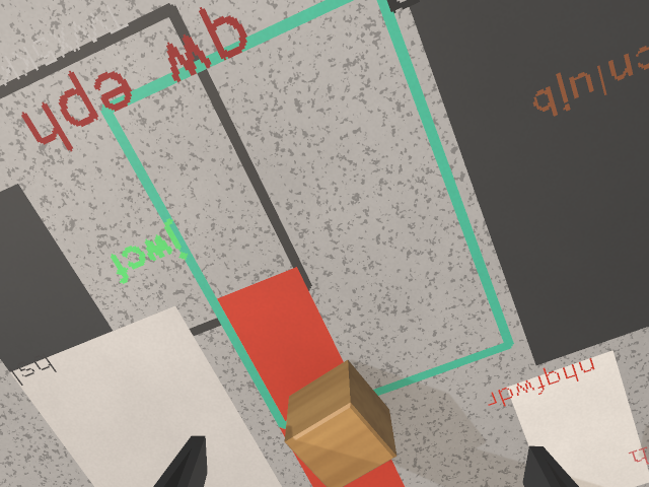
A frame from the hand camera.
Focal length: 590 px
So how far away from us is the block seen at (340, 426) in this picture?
approx. 141 millimeters
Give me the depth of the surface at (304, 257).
approx. 147 millimeters
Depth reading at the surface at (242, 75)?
approx. 131 millimeters
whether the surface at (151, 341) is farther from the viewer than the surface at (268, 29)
yes
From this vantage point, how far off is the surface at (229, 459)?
approx. 170 millimeters
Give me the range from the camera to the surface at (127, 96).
approx. 133 millimeters
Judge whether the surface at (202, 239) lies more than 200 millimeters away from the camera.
no
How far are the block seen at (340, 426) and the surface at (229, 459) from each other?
approx. 46 millimeters
